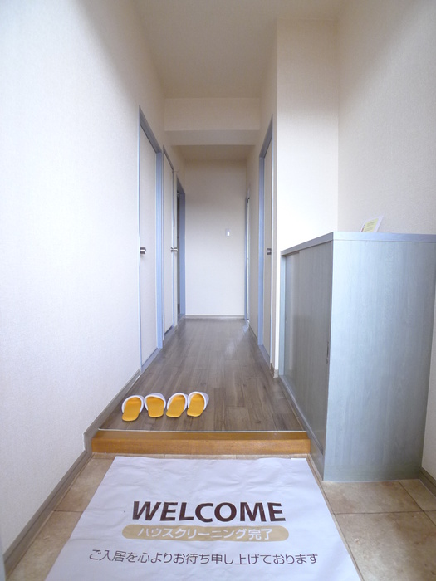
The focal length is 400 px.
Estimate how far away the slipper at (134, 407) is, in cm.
200.8
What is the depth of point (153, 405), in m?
2.016
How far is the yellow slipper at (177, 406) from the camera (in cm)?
205.0
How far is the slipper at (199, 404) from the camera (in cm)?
205.4
